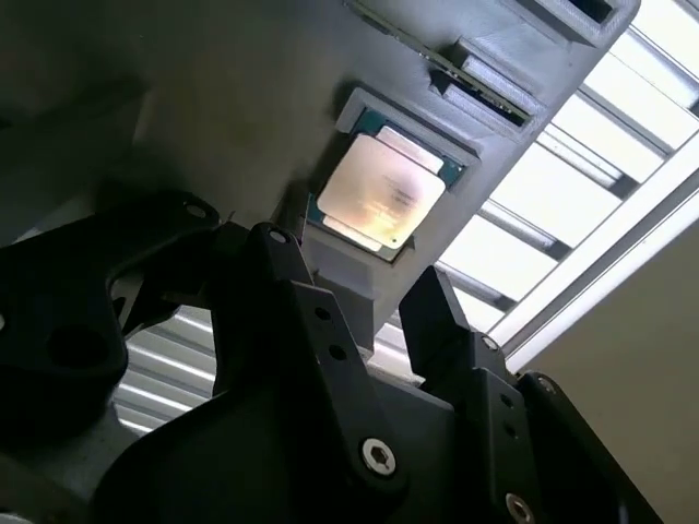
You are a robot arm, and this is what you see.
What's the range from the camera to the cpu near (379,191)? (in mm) 173
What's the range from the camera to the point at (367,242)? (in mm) 189
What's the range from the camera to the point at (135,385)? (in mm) 279
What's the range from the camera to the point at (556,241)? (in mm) 210
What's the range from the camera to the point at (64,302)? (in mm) 65
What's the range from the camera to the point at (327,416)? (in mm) 64
